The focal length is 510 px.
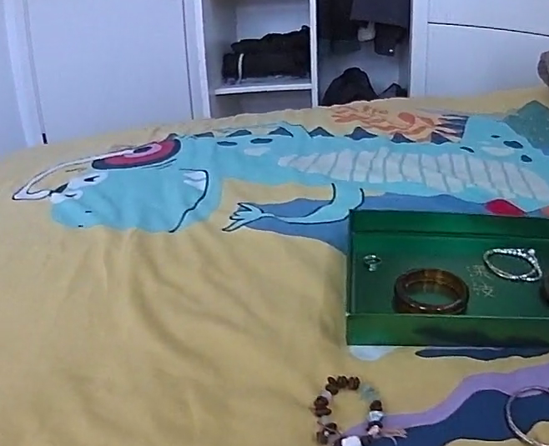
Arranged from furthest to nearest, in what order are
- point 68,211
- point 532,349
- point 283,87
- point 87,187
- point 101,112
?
1. point 101,112
2. point 283,87
3. point 87,187
4. point 68,211
5. point 532,349

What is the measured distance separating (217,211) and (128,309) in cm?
24.8

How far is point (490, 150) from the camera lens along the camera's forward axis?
0.92 meters

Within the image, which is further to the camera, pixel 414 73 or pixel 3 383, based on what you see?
pixel 414 73

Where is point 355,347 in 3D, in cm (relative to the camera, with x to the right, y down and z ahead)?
(7.1, 11.0, 44.3)

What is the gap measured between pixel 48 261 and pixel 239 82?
138.5 cm

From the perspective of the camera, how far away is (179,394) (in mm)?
408

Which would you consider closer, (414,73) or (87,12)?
(414,73)

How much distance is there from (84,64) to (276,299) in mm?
2235

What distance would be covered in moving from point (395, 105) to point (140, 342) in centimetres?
105.2

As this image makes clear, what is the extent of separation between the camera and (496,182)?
0.76 metres

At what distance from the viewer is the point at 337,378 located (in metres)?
0.41

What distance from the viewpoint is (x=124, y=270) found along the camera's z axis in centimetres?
59.2

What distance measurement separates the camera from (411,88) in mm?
1680

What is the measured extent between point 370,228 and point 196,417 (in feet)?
1.11

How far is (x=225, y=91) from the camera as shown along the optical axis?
71.87 inches

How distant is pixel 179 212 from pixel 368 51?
1.47 meters

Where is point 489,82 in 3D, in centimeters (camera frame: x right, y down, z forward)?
(71.3, -51.4, 162.3)

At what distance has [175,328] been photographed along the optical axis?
0.49 m

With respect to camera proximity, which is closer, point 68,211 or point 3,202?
point 68,211

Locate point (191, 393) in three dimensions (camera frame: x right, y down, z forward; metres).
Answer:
(-0.072, 0.139, 0.410)

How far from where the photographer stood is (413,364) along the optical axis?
0.41 m

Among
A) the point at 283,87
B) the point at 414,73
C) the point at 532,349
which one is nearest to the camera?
the point at 532,349
